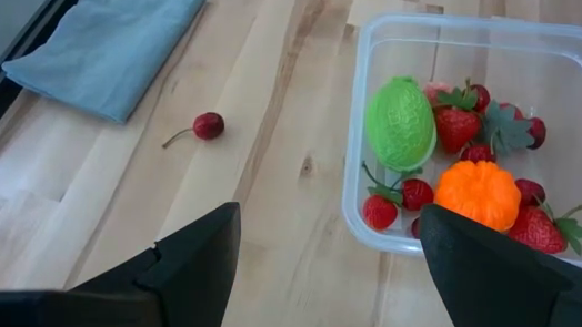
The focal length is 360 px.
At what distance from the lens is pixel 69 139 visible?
1.019 feet

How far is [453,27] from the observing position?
249mm

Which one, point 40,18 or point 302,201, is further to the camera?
point 40,18

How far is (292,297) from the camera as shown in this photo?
24.6cm

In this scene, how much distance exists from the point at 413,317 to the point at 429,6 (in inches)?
11.24

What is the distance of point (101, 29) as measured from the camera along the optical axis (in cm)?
35.0

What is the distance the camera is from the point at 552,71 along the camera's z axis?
0.307m

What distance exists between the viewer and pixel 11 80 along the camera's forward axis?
0.300m

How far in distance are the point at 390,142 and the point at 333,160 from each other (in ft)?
0.186

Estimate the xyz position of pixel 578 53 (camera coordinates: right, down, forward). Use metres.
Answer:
(0.200, -0.077, 0.242)

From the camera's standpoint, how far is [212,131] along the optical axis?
292mm

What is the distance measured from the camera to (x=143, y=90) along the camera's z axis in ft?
1.054

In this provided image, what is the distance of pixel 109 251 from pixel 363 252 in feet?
0.611

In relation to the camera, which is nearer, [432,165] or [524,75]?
[432,165]

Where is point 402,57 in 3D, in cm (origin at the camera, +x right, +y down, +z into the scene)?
(10.2, -9.7, 32.4)

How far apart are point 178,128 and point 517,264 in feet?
0.927

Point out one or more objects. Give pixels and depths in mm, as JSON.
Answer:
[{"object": "green ball", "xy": [400, 122], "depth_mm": 240}, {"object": "single cherry", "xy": [207, 125], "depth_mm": 289}, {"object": "orange ball", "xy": [478, 193], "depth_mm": 226}]

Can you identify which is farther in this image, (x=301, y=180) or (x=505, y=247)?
(x=301, y=180)
